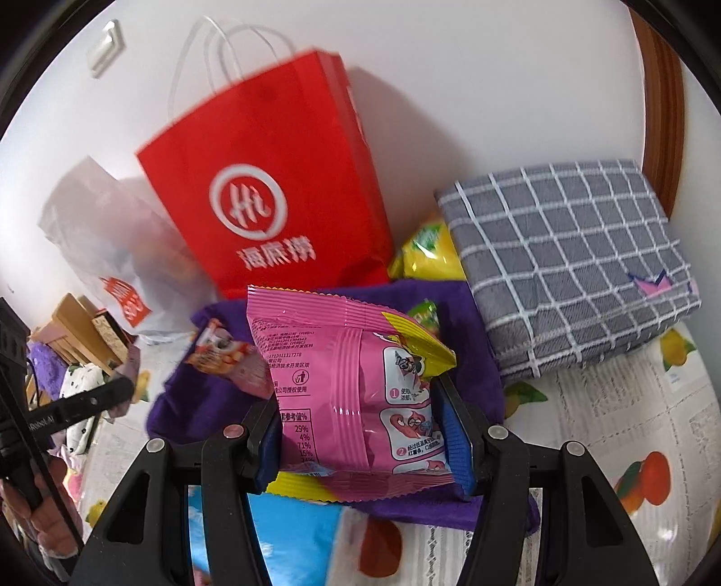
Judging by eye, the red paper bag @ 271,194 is 231 mm from the camera.
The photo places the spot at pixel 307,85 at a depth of 162 mm.
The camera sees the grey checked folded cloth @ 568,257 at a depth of 231 mm.
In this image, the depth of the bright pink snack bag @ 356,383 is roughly 88 mm.
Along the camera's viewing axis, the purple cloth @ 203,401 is 274 mm out.
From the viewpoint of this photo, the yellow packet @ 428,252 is 288 mm away.
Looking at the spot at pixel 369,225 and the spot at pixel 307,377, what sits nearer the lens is the spot at pixel 307,377.
